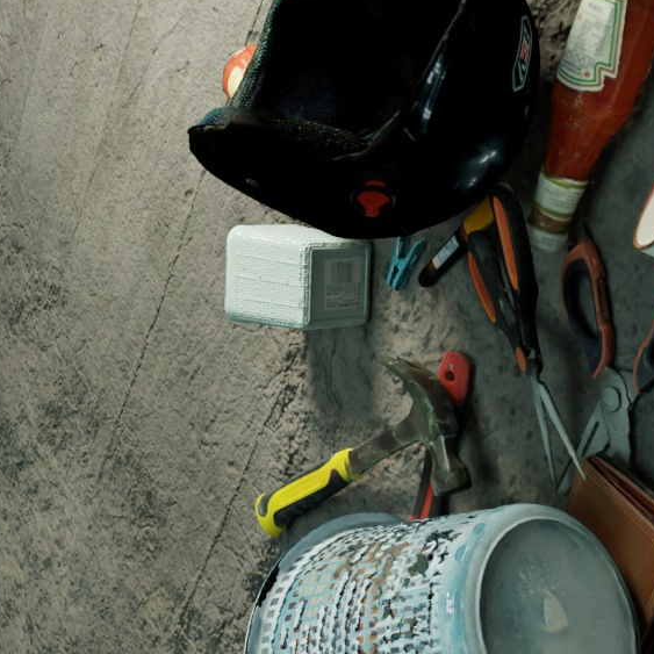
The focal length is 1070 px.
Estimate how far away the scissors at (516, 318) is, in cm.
76.4
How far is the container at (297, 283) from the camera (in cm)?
96.8
